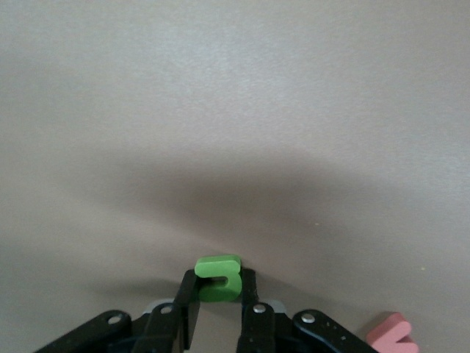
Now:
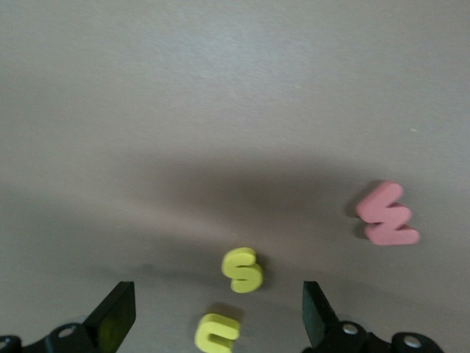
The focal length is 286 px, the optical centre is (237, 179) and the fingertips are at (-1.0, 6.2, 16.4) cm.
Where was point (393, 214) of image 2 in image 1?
[402, 349]
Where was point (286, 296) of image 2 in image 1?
out of view
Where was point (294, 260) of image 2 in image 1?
out of view
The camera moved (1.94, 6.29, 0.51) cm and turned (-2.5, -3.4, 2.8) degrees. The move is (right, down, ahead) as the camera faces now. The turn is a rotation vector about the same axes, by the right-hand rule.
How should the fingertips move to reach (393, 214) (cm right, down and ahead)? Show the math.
Match in image 1: (402, 349)
Lens distortion: small
Corrected for the turn = (402, 349) rotated by (2.5, 3.4, -2.8) degrees = (429, 330)
Shift in y = 330 − 214 = 116 px
Pixels from centre = 330 − 179 = 151 px
Depth = (focal length × move down − pixels from centre × move ahead) ÷ shift = (286 × 6.29 − 151 × 0.51) ÷ 116 = (1798.94 − 77.01) ÷ 116 = 1721.93 ÷ 116 = 14.8 cm
Right of the camera = (x − centre x) × depth ÷ focal length = (393 − 237) × 14.8 ÷ 286 = 8.1 cm
Down from the camera = (y − centre y) × depth ÷ focal length = (214 − 179) × 14.8 ÷ 286 = 1.8 cm
Offset = (right, down, depth) − fingertips = (8.1, 1.8, 14.8) − (-1.0, 6.2, 16.4) = (9.1, -4.4, -1.6) cm
Is that point where the fingertips would close? no
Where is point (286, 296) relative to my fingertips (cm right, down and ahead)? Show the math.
Match in image 1: out of view, so can't triangulate
Depth by eye ≈ 17.2 cm
Right of the camera = (x − centre x) × depth ÷ focal length = (286 − 237) × 17.2 ÷ 286 = 2.9 cm
Down from the camera = (y − centre y) × depth ÷ focal length = (296 − 179) × 17.2 ÷ 286 = 7.0 cm
Offset = (right, down, depth) − fingertips = (2.9, 7.0, 17.2) − (-1.0, 6.2, 16.4) = (3.9, 0.8, 0.8) cm
Is that point where the fingertips would close? maybe
